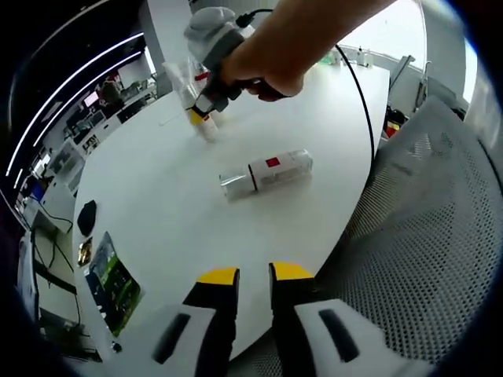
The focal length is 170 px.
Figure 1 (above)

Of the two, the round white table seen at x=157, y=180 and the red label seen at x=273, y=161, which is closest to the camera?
the red label

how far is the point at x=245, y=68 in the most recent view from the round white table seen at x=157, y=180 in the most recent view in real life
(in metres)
0.25m

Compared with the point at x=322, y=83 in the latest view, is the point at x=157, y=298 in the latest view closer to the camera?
yes

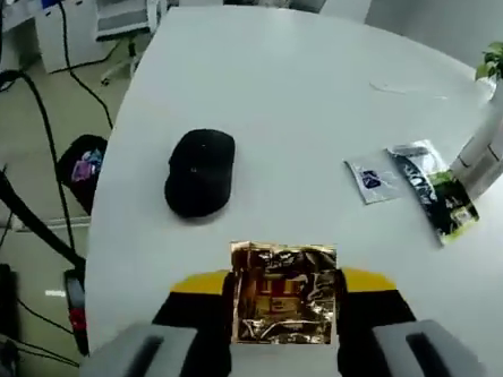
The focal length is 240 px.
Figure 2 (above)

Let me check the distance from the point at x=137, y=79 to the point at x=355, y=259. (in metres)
0.41m

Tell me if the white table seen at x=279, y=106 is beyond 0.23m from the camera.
yes

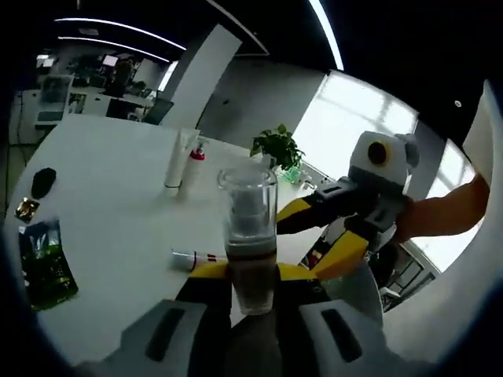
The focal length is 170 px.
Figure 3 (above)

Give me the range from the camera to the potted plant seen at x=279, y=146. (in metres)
1.14m

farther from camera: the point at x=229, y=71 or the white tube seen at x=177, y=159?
the point at x=229, y=71

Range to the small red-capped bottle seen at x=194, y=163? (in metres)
0.40m

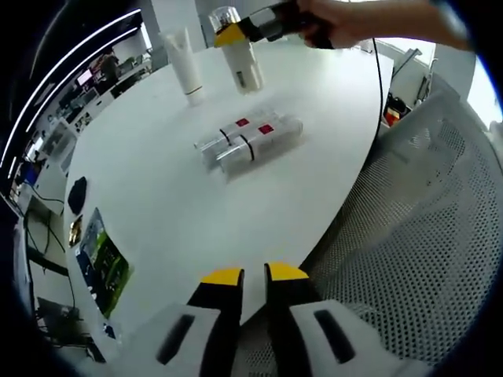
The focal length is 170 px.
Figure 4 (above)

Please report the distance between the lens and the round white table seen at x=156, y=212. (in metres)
0.19m

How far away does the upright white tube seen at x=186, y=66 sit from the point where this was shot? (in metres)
0.24m

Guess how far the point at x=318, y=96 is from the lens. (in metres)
0.29m

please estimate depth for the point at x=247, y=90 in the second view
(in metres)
0.35m

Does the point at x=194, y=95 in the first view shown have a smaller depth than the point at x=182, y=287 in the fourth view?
no

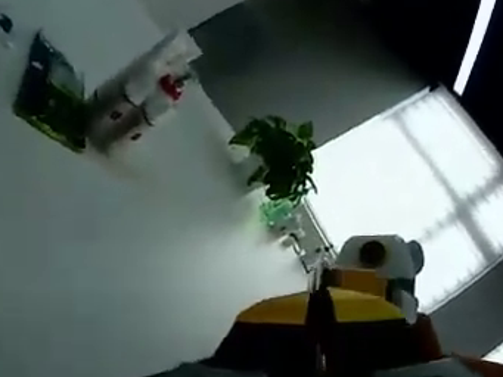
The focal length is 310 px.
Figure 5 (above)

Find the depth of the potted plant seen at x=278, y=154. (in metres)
1.23m

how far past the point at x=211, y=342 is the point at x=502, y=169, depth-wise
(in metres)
1.74m

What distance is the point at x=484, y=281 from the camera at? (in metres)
1.94m

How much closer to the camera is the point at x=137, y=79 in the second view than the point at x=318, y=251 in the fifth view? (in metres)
1.40m

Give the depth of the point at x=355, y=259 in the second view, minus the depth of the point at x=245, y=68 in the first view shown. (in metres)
0.08m

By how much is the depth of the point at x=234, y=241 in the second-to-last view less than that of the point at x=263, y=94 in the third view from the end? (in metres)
2.62m

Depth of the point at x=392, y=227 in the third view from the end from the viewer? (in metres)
0.10m

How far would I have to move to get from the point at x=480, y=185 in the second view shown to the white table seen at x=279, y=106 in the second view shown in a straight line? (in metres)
0.34m

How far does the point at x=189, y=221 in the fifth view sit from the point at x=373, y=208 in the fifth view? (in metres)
2.20m

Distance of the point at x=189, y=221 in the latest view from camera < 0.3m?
no

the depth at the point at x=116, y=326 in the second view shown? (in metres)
0.15m

